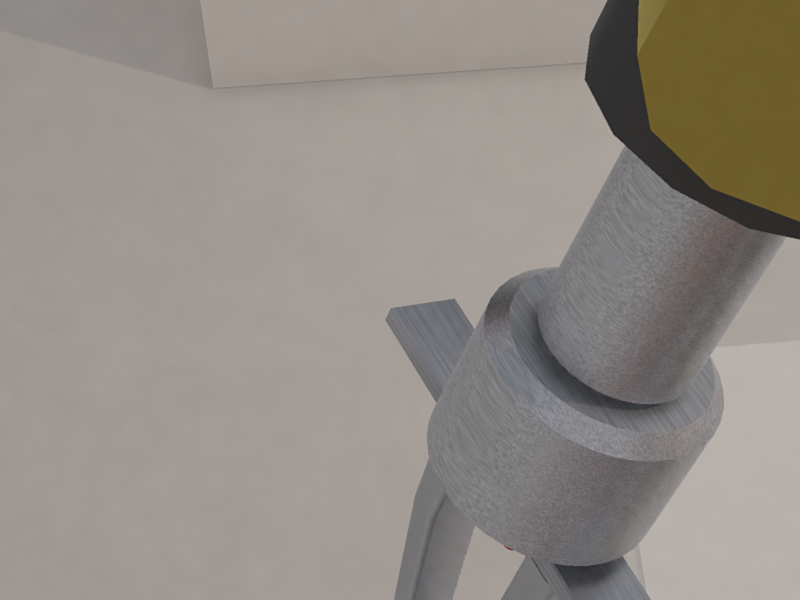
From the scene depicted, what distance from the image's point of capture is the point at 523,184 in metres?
2.007

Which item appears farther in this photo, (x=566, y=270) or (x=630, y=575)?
(x=630, y=575)

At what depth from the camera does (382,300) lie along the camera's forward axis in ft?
6.339

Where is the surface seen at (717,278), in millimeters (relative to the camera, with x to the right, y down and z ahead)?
(71, -5, 417)

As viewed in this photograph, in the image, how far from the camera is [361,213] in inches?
78.29

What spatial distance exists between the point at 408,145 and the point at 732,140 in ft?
5.518

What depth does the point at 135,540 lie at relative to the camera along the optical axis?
1.793 m

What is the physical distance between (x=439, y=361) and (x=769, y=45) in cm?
19.9

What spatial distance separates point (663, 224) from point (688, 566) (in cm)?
47.4

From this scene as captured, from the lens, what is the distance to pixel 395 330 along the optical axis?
524 mm

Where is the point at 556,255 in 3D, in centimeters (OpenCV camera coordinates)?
(16.6, -4.7, 195.9)

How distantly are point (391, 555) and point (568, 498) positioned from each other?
1347mm

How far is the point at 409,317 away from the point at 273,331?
1397 mm

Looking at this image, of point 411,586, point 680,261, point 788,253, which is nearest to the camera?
point 680,261

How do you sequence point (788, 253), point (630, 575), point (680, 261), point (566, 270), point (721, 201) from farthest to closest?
point (788, 253) > point (630, 575) > point (566, 270) > point (680, 261) > point (721, 201)

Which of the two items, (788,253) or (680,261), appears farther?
(788,253)

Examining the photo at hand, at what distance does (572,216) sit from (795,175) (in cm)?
162.2

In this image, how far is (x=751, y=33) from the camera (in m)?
0.332

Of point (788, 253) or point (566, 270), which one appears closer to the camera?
point (566, 270)

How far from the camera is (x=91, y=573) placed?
1776 mm

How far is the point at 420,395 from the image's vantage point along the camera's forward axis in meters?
1.874

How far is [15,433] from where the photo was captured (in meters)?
1.854

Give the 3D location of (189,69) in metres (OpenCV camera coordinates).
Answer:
(-0.238, -0.260, 2.091)
